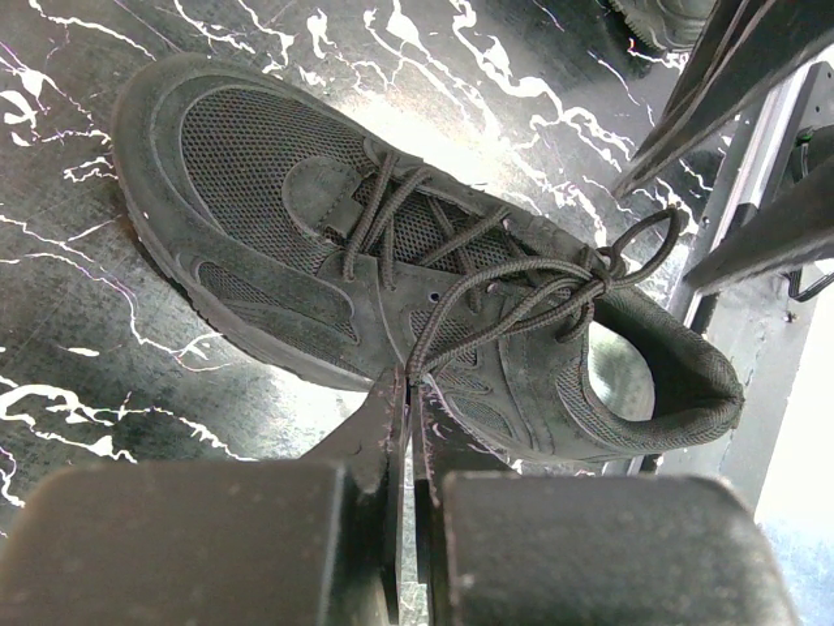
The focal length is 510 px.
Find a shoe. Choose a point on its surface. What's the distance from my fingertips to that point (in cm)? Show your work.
Where the fingertips would meet: pixel (412, 383), depth ≈ 14.9 cm
Shoe: pixel (340, 257), depth ≈ 17.8 cm
Ahead = object depth - fingertip depth = 17.8 - 14.9 = 2.9 cm
Right of the fingertips ≈ -2.5 cm
Down from the fingertips ≈ -4.0 cm
Total distance = √(ahead² + right² + down²) = √(2.9² + (-2.5)² + (-4.0)²) = 5.5 cm
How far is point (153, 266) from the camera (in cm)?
21.5
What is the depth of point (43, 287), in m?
0.198
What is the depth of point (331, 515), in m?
0.035
